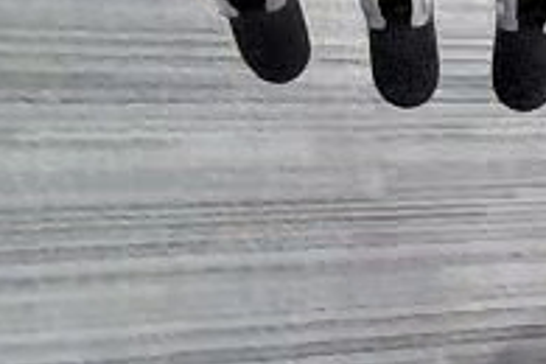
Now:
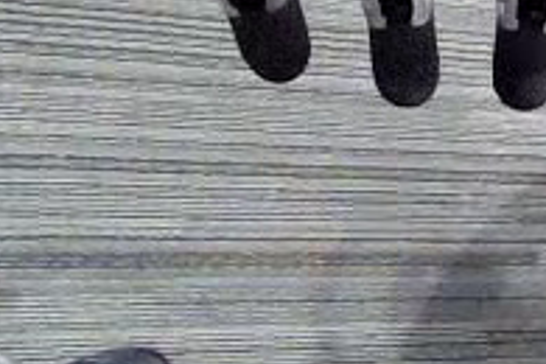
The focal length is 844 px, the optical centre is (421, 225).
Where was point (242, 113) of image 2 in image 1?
[202, 299]
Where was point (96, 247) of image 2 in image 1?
out of view
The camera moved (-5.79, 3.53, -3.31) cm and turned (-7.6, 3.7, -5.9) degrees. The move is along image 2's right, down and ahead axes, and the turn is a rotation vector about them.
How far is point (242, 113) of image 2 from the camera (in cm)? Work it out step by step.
Match in image 1: (202, 299)
Lens distortion: small
Without the rotation = (202, 299) rotated by (7.6, -3.7, 5.9) degrees = (142, 161)
Disparity in x = 142 - 242 = -100 px
Pixels from centre = 142 - 421 = -279 px
Depth = (focal length * move right - pixels from centre * move ahead) / disparity = (844 * (-5.79) - (-279) * (-3.31)) / (-100) = (-4886.76 - 923.49) / (-100) = -5810.25 / (-100) = 58.1 cm
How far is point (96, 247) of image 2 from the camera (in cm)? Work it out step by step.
Match in image 1: out of view, so can't triangulate
Depth: about 53.8 cm
